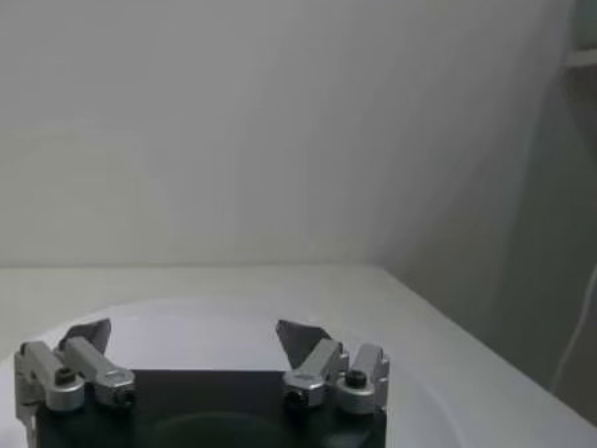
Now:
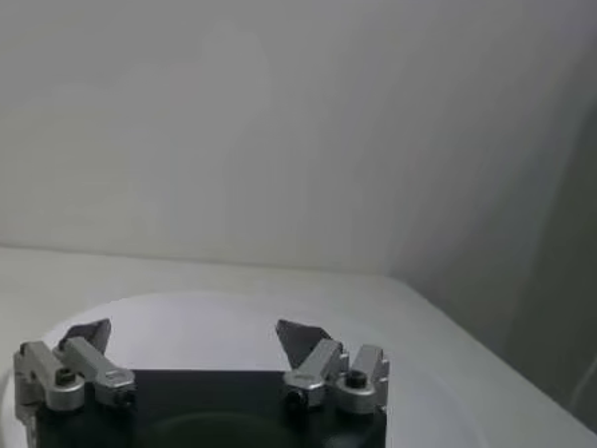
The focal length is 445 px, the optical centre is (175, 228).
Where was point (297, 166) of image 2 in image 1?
[264, 161]
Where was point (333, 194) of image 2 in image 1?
[303, 187]
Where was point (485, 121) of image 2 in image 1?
[447, 101]
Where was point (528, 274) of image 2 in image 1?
[502, 252]
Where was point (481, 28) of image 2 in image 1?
[434, 8]
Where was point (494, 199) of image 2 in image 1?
[463, 179]
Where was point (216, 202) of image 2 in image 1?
[184, 204]
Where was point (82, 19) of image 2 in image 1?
[30, 27]
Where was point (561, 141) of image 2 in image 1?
[523, 115]
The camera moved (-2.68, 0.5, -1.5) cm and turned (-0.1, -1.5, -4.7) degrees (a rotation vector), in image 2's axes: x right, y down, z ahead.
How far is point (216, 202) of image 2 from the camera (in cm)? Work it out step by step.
In image 1: (184, 204)
Lens distortion: small
Corrected for the turn = (184, 204) rotated by (0.1, 1.5, 4.7) degrees = (198, 204)
Shift in x = 198 - 216 = -18 px
Pixels from centre = 198 - 175 = 23 px
Depth = (focal length · move right - pixels from centre · move ahead) / shift = (445 · (-2.68) - 23 · (-1.5)) / (-18) = (-1192.6 - (-34.5)) / (-18) = -1158.1 / (-18) = 64.3 cm
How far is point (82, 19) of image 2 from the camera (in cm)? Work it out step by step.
In image 1: (30, 27)
Lens distortion: small
Corrected for the turn = (30, 27) rotated by (0.1, 1.5, 4.7) degrees = (59, 17)
Shift in x = 59 - 82 = -23 px
Pixels from centre = 59 - 175 = -116 px
Depth = (focal length · move right - pixels from centre · move ahead) / shift = (445 · (-2.68) - (-116) · (-1.5)) / (-23) = (-1192.6 - 174) / (-23) = -1366.6 / (-23) = 59.4 cm
